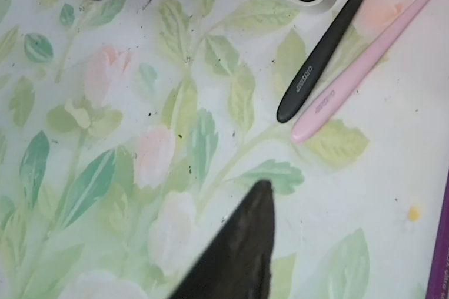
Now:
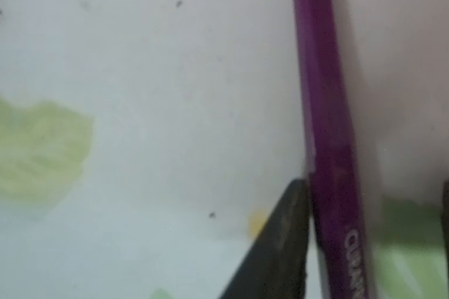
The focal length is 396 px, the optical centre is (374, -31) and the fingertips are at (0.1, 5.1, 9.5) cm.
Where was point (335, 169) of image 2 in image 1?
out of view
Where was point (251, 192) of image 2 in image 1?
[415, 195]
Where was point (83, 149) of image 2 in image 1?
[360, 151]
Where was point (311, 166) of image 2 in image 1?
[447, 186]
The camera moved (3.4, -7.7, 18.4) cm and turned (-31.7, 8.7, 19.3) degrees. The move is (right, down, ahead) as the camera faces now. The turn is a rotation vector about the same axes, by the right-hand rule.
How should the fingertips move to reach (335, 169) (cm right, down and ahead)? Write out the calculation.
In image 1: out of view, so can't triangulate
Depth by eye ≈ 8.9 cm
Right of the camera ≈ -0.9 cm
Down from the camera ≈ 4.2 cm
From the fingertips = (right, down, depth) - fingertips = (-0.9, 4.2, 8.9) - (0.1, 5.1, 9.5) = (-1.0, -0.9, -0.6) cm
Between the fingers? maybe
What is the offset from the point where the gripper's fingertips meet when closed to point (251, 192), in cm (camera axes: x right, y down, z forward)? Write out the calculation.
In image 1: (415, 195)
Lens distortion: small
With the camera's turn undone = (415, 195) rotated by (31.7, -8.7, -19.3) degrees = (381, -55)
Parallax in y = -55 - 192 = -247 px
Pixels from centre = -55 - (-31) = -24 px
Depth = (focal length · move down - pixels from centre · move ahead) / parallax = (396 · (-7.7) - (-24) · 18.4) / (-247) = (-3049.2 - (-441.6)) / (-247) = -2607.6 / (-247) = 10.6 cm
Right of the camera ≈ -3.3 cm
Down from the camera ≈ 5.6 cm
From the fingertips = (right, down, depth) - fingertips = (-3.3, 5.6, 10.6) - (0.1, 5.1, 9.5) = (-3.4, 0.5, 1.1) cm
Between the fingers? maybe
